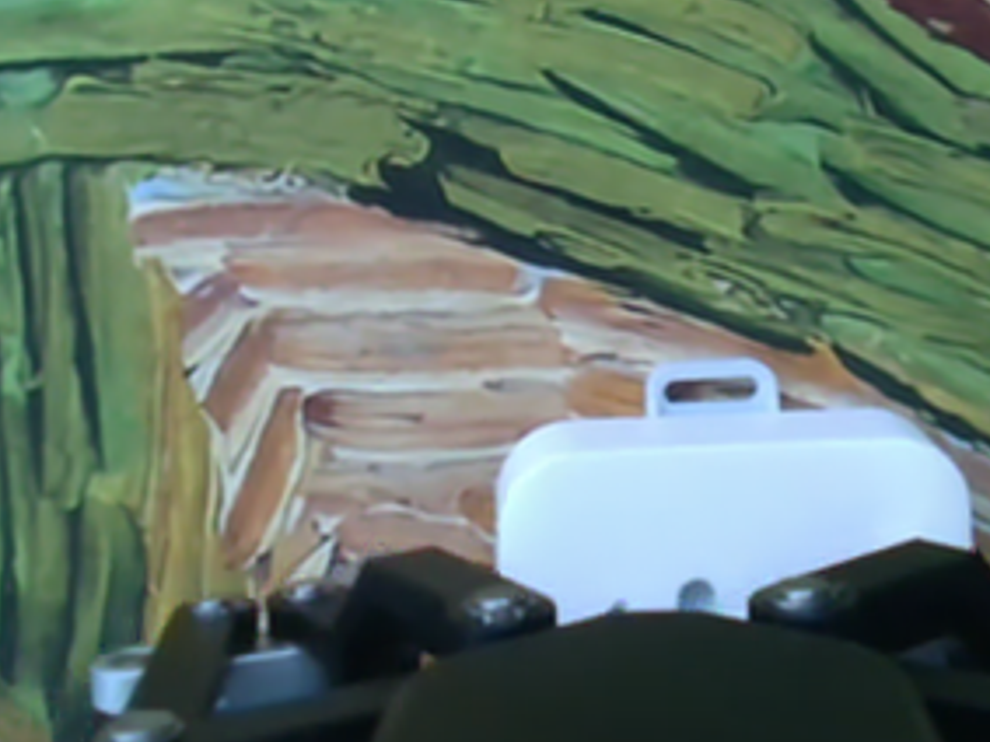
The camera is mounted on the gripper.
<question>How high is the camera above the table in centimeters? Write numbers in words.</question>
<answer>Twenty-five centimetres.</answer>
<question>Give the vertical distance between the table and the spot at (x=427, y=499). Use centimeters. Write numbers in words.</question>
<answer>Zero centimetres.</answer>
